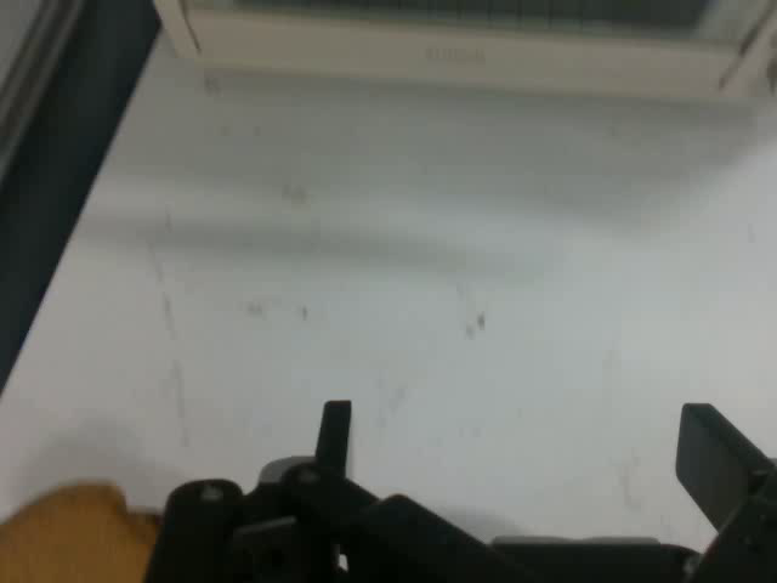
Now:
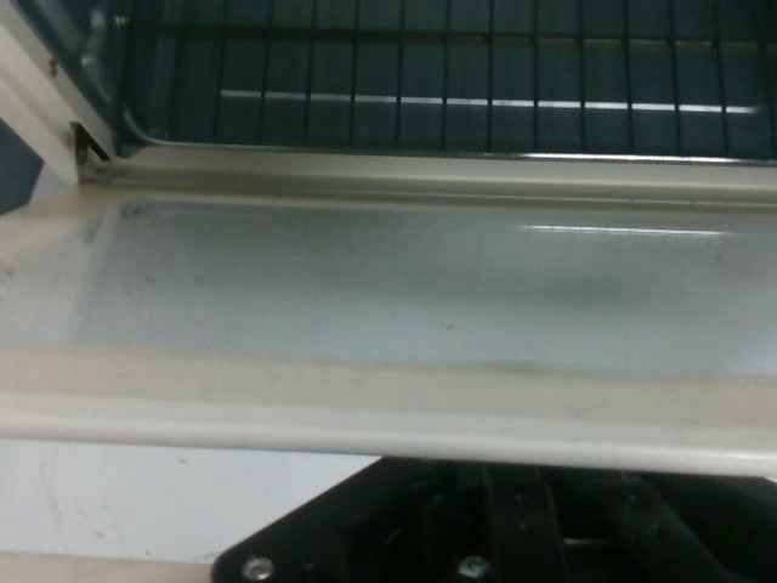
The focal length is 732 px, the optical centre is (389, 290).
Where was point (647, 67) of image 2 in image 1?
out of view
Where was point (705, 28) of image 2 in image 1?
out of view
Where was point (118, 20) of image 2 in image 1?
out of view
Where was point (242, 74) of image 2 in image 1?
out of view
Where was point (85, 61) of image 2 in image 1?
out of view
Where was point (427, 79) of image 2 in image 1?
out of view
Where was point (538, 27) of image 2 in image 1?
out of view
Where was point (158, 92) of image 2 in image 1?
out of view
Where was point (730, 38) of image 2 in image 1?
out of view
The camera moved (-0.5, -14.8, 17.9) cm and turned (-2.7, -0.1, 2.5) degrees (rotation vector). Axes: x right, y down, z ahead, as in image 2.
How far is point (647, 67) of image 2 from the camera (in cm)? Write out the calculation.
Same point in image 1: out of view, so can't triangulate
Estimated depth ≈ 39.8 cm
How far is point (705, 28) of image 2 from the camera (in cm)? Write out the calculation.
Same point in image 1: out of view, so can't triangulate
Estimated depth ≈ 40.2 cm
